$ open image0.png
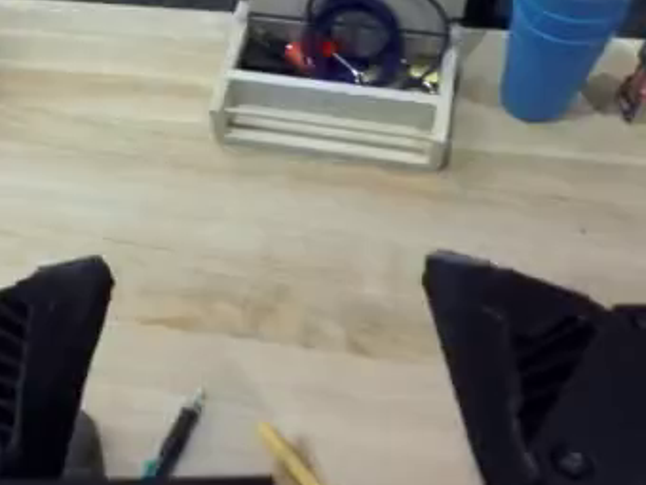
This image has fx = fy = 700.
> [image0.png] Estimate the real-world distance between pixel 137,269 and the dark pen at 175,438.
13.3 cm
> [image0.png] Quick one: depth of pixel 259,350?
48.6 cm
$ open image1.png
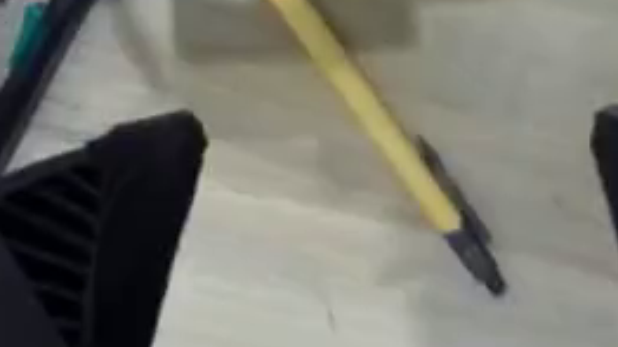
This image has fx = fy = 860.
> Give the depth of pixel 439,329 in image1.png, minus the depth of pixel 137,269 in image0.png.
-18.3 cm
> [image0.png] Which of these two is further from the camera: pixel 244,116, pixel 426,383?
pixel 244,116
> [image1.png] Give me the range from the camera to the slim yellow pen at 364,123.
29.0 cm
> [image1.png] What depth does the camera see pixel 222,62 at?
28.9 cm
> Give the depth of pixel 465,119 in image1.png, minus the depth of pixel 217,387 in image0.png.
-17.9 cm
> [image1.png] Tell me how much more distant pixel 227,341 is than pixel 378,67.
4.9 cm
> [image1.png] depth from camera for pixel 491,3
27.7 cm
